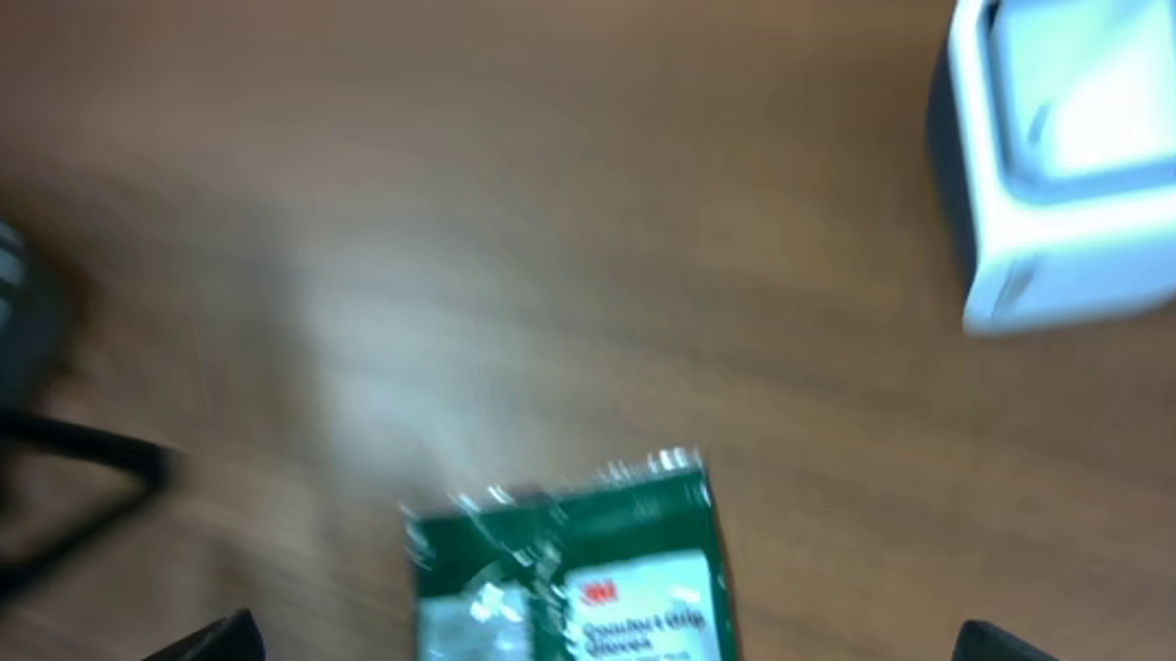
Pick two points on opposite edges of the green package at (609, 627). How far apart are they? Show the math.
Actual size: about 13.7 cm
Edge pixels: (418, 640), (731, 619)
Apparent size = sqrt((731 - 418)^2 + (640 - 619)^2) = 314 px
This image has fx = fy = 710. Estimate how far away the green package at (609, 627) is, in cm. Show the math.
Distance = focal length * actual size / apparent size = 710 * 13.7 / 314 = 31.0 cm
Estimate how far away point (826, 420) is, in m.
0.315
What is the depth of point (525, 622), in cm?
30.3
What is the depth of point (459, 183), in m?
0.396
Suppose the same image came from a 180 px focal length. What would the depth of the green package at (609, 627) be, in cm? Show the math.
Distance = focal length * actual size / apparent size = 180 * 13.7 / 314 = 7.9 cm
